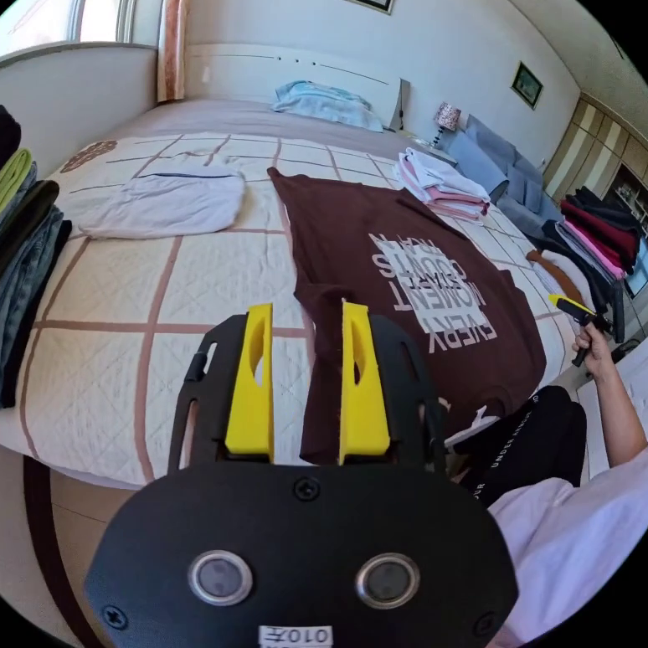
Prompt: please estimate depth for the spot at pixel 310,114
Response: 127.1 cm

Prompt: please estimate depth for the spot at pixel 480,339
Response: 37.5 cm

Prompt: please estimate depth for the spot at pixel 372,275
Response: 37.9 cm

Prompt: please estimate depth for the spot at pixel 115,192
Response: 33.8 cm

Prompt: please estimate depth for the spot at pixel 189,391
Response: 7.3 cm

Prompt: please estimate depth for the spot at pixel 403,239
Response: 47.8 cm

